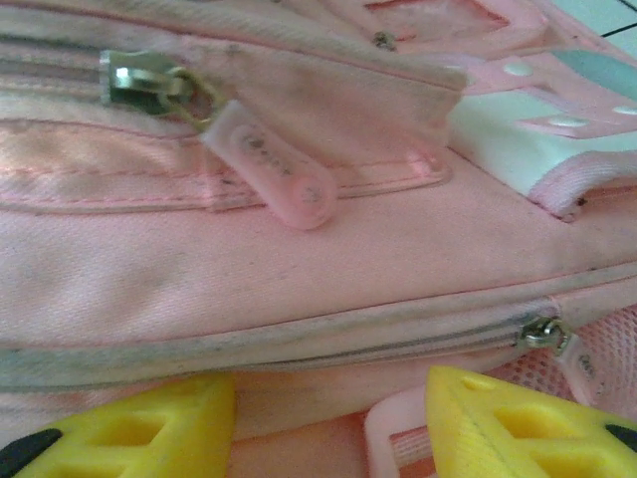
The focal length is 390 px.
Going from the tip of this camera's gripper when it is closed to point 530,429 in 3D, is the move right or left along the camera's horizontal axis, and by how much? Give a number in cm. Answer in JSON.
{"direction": "right", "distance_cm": 3.7}

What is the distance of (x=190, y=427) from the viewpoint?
0.219 feet

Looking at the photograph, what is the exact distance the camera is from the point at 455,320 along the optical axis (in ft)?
0.316

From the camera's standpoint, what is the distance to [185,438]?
64 mm

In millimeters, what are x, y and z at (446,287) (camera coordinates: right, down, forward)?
(31, 11, 96)

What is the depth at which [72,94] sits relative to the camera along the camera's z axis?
7.2cm

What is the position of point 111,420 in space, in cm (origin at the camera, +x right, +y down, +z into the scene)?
(-3.6, 3.1, 6.9)

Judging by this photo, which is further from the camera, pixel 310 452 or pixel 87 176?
pixel 310 452

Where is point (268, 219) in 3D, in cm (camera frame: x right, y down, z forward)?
(-1.1, -0.5, 8.7)

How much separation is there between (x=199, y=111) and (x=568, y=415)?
8.7 cm

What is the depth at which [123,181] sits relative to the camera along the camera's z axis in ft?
0.251

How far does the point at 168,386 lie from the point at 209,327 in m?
0.018

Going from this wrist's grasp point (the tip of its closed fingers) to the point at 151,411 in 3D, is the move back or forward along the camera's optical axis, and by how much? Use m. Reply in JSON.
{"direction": "back", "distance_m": 0.022}

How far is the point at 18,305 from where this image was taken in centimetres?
6.6

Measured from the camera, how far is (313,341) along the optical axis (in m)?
0.083

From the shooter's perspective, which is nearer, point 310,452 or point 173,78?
point 173,78

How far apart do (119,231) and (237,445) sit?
5.7cm

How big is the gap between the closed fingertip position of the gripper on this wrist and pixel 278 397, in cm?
1.2

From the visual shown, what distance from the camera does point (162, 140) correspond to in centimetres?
7.7

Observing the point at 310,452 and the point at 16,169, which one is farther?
the point at 310,452

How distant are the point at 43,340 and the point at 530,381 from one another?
120mm

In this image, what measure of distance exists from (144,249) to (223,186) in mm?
20

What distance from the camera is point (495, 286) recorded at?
0.333ft

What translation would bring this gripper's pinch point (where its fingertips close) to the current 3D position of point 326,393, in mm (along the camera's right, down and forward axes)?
(0, 2, 3)

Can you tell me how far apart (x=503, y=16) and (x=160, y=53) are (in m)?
0.255
